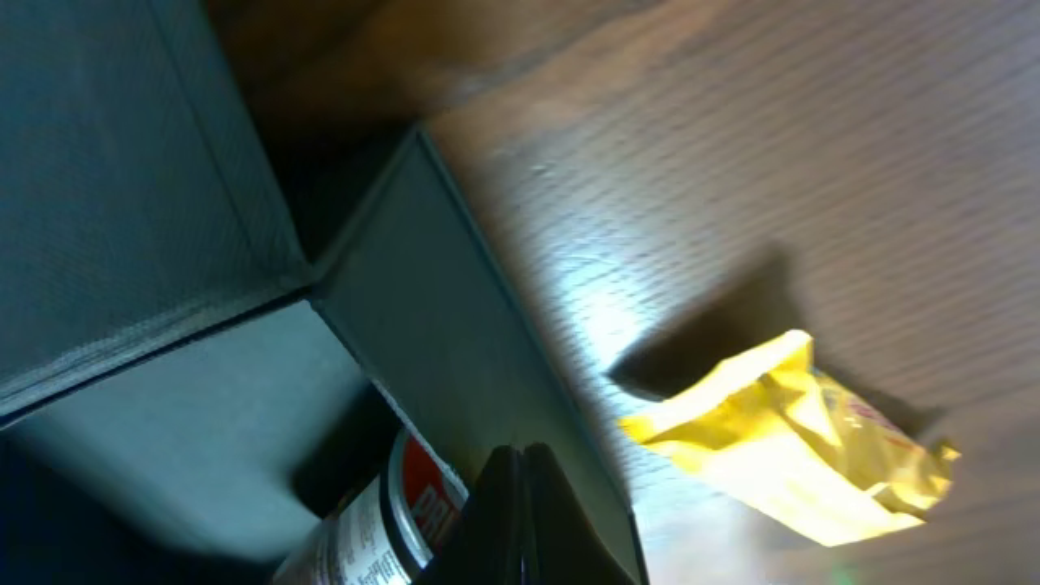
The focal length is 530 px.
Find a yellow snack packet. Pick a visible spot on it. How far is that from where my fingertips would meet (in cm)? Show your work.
Where the fingertips would meet: pixel (514, 483), depth ≈ 9.5 cm
Yellow snack packet: pixel (767, 429), depth ≈ 15.8 cm
Ahead = object depth - fingertip depth = 15.8 - 9.5 = 6.3 cm
Right of the fingertips ≈ 7.6 cm
Down from the fingertips ≈ 0.7 cm
Total distance = √(ahead² + right² + down²) = √(6.3² + 7.6² + 0.7²) = 9.9 cm
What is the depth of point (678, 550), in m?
0.240
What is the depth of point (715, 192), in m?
0.148
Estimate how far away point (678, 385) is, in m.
0.186
